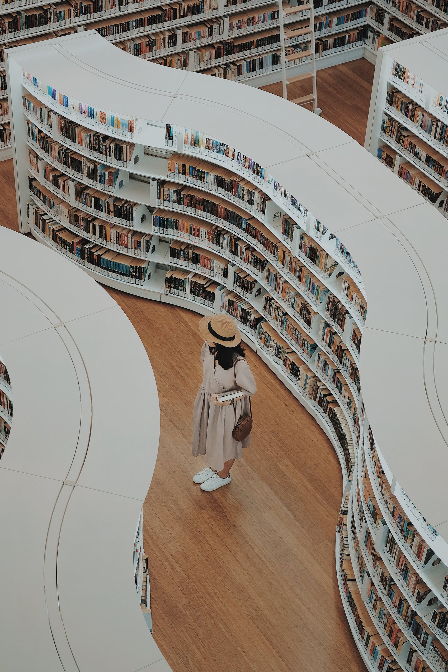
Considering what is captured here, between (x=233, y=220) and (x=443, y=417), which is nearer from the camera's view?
(x=443, y=417)

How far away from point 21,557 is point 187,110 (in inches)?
167

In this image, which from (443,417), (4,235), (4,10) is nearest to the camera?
(443,417)

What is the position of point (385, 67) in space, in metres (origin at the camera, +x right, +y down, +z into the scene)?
(1.45, -2.42, 8.28)

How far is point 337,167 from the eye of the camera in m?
7.05

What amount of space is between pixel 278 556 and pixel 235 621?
0.61 meters

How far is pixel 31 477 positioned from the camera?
4.88 m

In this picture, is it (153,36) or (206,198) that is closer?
(206,198)

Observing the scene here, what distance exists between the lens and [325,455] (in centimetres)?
729

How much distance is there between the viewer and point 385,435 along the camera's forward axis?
17.1 feet

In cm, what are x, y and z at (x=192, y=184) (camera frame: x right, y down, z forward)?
(-27, -127, 768)

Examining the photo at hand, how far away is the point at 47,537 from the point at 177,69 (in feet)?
17.1

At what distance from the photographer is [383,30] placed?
11236 millimetres

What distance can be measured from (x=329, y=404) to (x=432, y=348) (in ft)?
5.50

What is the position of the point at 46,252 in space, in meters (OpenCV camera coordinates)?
(-1.19, -0.56, 6.16)

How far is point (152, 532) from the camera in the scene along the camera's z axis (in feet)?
22.0

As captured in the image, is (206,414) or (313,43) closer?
(206,414)

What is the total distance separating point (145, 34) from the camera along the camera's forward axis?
990 centimetres

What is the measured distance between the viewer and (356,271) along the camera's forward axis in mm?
6395

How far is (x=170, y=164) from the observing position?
7.63 m

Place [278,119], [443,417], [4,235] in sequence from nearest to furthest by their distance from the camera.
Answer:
[443,417] < [4,235] < [278,119]

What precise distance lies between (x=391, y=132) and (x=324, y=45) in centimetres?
313

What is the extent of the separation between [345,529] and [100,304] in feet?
7.65
